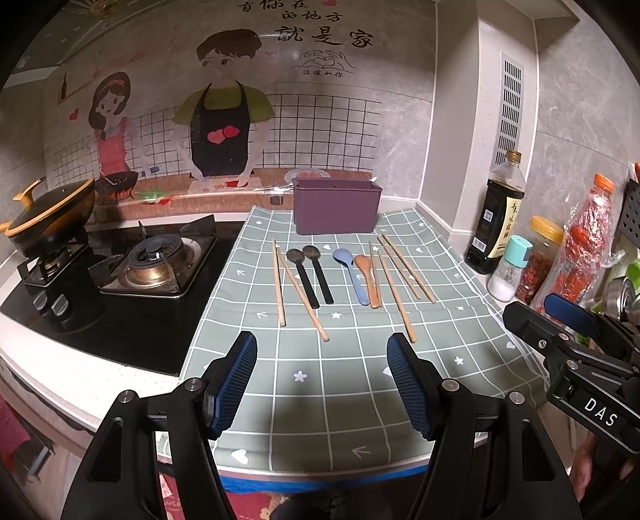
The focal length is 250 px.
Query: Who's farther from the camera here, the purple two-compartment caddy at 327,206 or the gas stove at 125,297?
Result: the purple two-compartment caddy
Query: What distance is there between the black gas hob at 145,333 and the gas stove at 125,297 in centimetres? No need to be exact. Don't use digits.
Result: eleven centimetres
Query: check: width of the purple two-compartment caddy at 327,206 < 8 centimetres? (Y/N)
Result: N
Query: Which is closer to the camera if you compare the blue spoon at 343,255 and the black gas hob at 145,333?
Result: the black gas hob
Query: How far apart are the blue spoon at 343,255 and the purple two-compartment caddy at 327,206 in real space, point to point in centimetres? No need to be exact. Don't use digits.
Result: twelve centimetres
